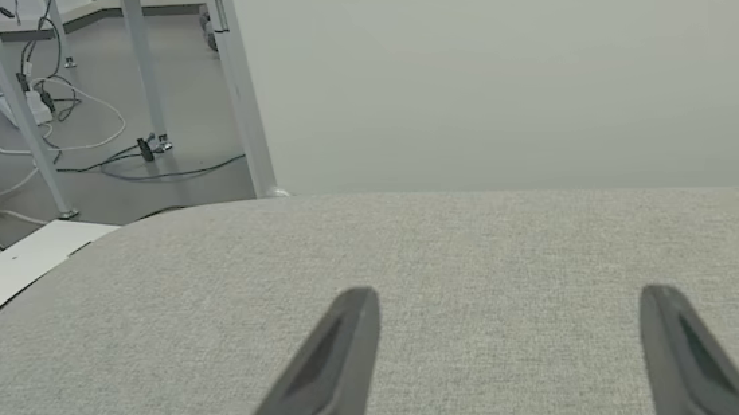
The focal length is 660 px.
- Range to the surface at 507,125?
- 68.4 centimeters
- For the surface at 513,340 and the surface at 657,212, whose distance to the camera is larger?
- the surface at 657,212
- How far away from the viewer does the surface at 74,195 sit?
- 157.1 centimeters
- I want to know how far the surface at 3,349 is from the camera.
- 39.1 centimeters
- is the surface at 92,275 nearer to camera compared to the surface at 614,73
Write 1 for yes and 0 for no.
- 1
